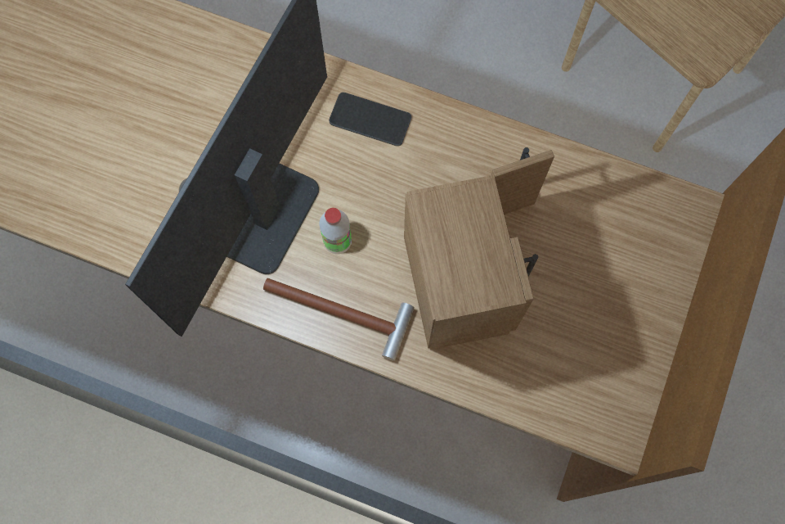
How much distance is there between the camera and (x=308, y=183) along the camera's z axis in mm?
1919

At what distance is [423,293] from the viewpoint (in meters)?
1.68

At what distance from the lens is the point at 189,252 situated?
1598 mm

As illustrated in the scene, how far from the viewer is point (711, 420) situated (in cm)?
145.4

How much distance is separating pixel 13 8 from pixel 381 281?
996 mm

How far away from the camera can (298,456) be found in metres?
2.65

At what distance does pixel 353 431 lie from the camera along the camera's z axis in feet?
8.77

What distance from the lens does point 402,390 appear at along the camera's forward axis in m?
2.71

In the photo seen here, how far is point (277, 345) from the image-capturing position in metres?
2.74

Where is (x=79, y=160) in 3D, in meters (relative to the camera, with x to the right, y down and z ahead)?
(-0.639, -0.208, 1.945)

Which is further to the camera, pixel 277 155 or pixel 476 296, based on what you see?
pixel 277 155

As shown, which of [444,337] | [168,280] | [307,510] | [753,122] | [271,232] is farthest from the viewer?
[753,122]

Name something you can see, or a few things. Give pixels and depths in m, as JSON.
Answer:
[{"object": "hammer", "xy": [350, 314], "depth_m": 1.828}, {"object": "phone", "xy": [370, 119], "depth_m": 1.960}]

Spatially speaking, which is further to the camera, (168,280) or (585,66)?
(585,66)

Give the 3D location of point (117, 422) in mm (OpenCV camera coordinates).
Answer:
(-776, 451, 2682)

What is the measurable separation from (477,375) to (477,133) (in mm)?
502

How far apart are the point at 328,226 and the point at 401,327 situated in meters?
0.24

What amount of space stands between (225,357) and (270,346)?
5.19 inches
